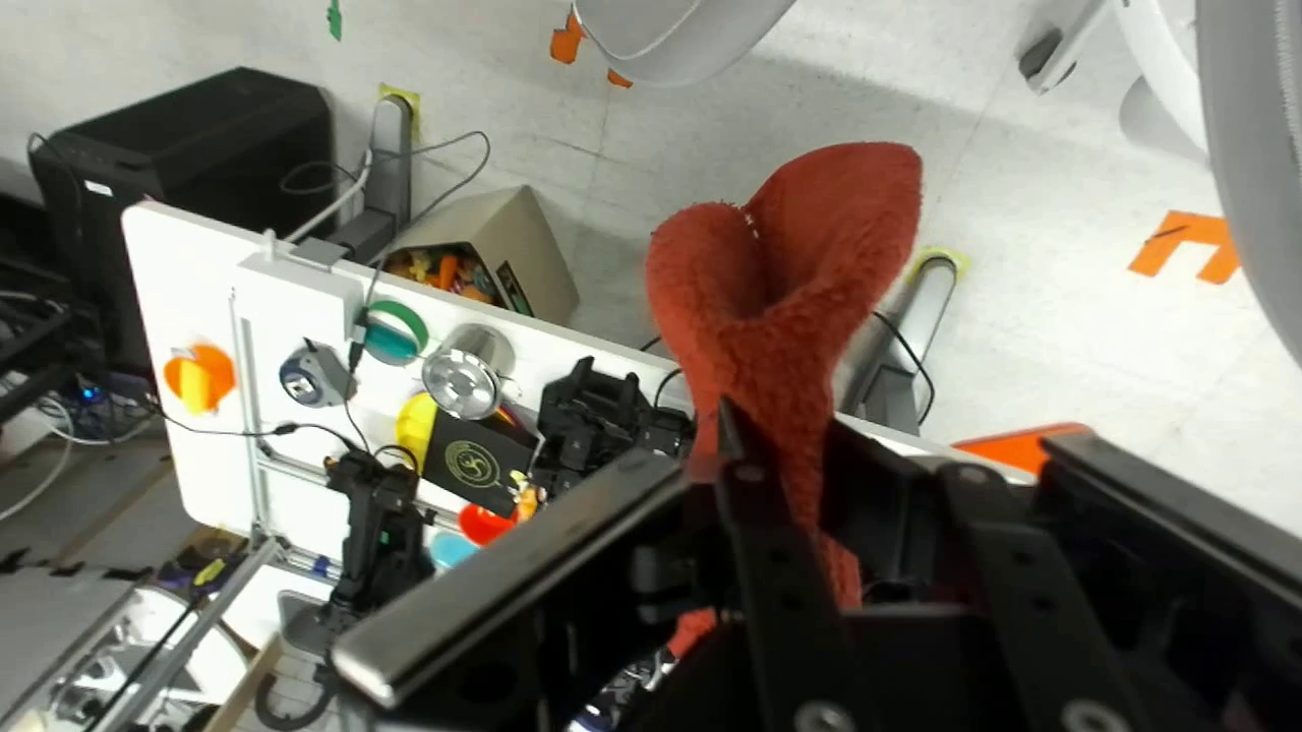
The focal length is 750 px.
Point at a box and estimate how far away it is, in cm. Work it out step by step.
Pixel: (481, 448)
Edges: (430, 440), (512, 470)
Size in pixels = √((512 - 430)² + (470 - 440)²) = 87 px
Physical size ≈ 11.4 cm
Depth = focal length · physical size / size in pixels = 750 · 11.4 / 87 = 98.3 cm
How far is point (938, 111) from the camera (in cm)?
123.4
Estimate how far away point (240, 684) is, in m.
1.291
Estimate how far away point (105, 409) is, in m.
1.610
